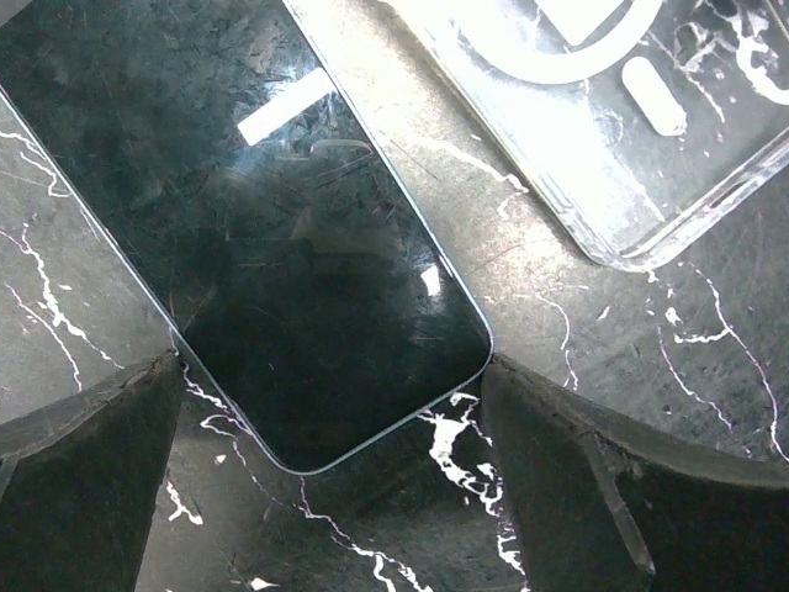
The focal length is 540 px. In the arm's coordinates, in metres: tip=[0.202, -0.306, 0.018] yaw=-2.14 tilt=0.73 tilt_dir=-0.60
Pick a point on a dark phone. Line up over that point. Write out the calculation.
Dark phone: at (245, 248)
Where the gripper would land: (329, 363)
Offset right in the picture ≈ -0.022 m
Offset up in the picture ≈ 0.033 m
Picture right, in the arm's axes = (cos(yaw), sin(yaw)) = (cos(-2.14), sin(-2.14)) = (-0.539, -0.842)
Picture up, in the arm's axes = (-sin(yaw), cos(yaw)) = (0.842, -0.539)
Move = offset right × picture right + offset up × picture up = -0.022 × (-0.539, -0.842) + 0.033 × (0.842, -0.539) = (0.040, 0.001) m
Target = tip + move = (0.202, -0.306) + (0.040, 0.001) = (0.242, -0.305) m
Distance to move = √(0.040² + 0.001²) = 0.040 m
Lined up before moving (within 0.02 m)? 0.040 ≥ 0.02, so no
